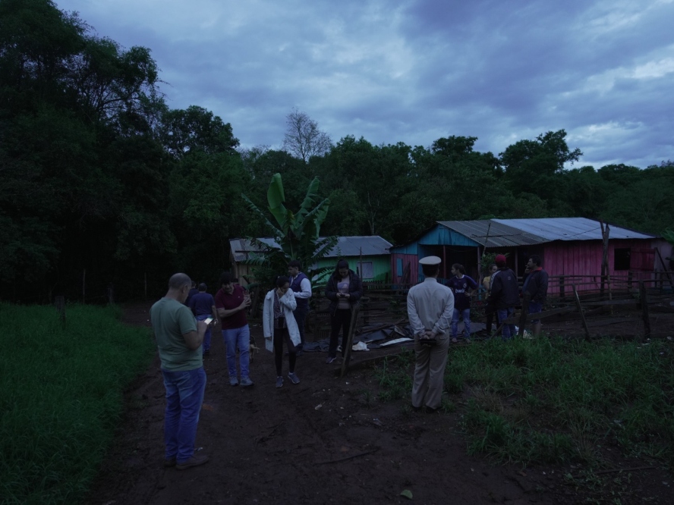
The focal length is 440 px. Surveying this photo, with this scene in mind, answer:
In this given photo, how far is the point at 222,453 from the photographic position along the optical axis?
455 centimetres

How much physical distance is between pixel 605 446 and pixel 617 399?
1161mm

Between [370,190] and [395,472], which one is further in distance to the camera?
[370,190]

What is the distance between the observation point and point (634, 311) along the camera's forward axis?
456 inches

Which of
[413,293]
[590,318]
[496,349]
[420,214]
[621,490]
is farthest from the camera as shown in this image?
[420,214]

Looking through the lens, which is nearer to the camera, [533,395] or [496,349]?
[533,395]

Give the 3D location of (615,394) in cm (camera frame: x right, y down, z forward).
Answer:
(346, 177, 546)

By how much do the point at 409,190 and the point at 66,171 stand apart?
17.4m

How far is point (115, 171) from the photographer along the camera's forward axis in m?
20.3

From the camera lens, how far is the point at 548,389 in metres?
5.68

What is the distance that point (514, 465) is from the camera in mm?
4183

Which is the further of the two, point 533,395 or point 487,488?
point 533,395

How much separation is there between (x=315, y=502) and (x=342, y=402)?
2.25 meters

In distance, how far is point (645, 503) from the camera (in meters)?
3.64

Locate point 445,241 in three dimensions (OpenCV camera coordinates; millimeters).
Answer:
(4411, -448, 17836)

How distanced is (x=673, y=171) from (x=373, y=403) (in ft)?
128

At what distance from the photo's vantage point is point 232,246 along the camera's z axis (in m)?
22.8

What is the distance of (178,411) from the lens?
429 centimetres

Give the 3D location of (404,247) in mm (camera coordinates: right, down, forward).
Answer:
(3212, -236, 20827)

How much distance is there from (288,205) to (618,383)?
20.8 metres

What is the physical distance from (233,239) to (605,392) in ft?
67.9

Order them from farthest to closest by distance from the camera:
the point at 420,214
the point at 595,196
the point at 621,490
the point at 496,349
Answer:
the point at 595,196, the point at 420,214, the point at 496,349, the point at 621,490

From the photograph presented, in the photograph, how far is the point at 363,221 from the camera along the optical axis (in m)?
25.9
